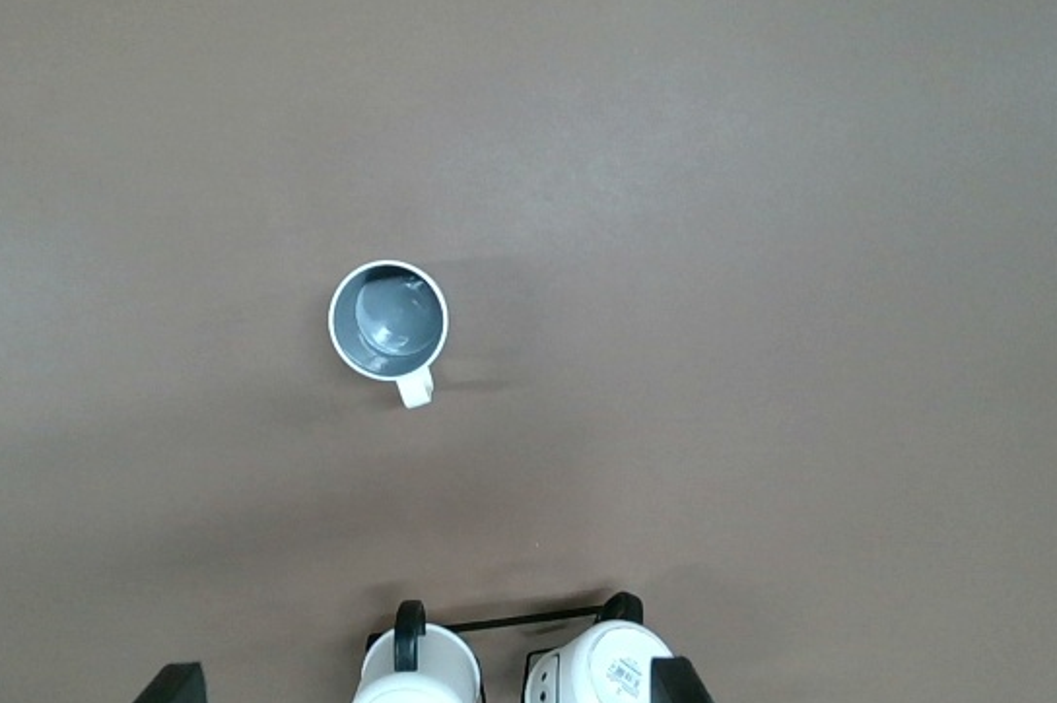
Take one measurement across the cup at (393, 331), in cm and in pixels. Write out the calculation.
Physical size ≈ 8.9 cm
Endpoints: (329, 315), (442, 343)
Apparent size = √((442 − 329)² + (343 − 315)²) = 116 px
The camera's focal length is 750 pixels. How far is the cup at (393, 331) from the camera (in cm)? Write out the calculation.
Depth = focal length × physical size / apparent size = 750 × 8.9 / 116 = 57.5 cm
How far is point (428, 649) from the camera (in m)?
0.561
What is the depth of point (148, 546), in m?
0.645
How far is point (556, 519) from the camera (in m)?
0.640
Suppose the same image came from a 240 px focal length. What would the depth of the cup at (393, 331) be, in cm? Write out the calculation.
Depth = focal length × physical size / apparent size = 240 × 8.9 / 116 = 18.4 cm
